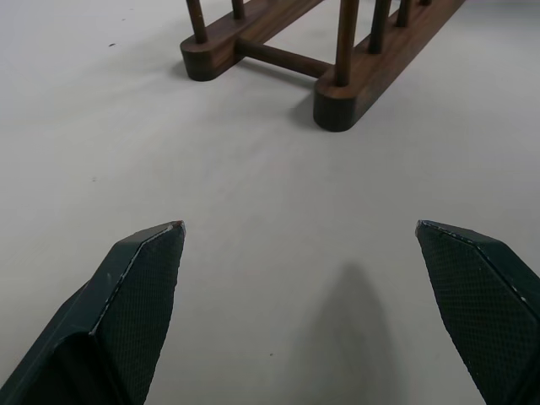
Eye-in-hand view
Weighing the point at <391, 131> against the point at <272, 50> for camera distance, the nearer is the point at <391, 131>.
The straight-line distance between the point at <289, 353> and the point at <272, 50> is 7 inches.
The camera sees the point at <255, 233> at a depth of 5 inches.
